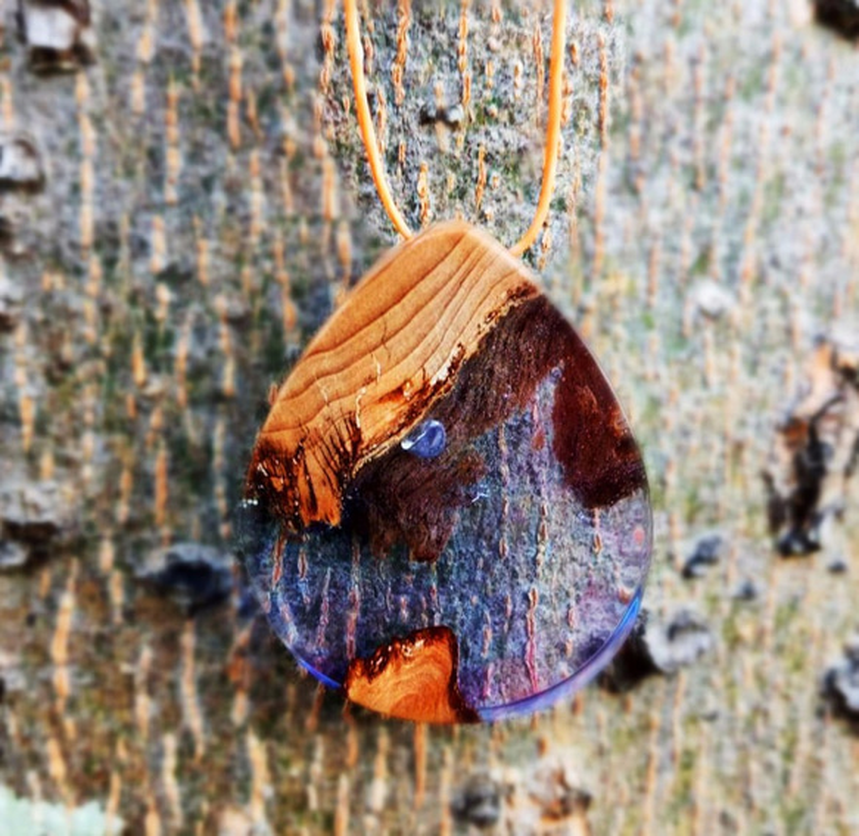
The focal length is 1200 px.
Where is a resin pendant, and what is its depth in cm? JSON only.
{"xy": [447, 491], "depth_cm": 10.7}
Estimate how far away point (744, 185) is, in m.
0.116
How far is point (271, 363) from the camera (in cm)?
10.8
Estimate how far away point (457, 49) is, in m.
0.116
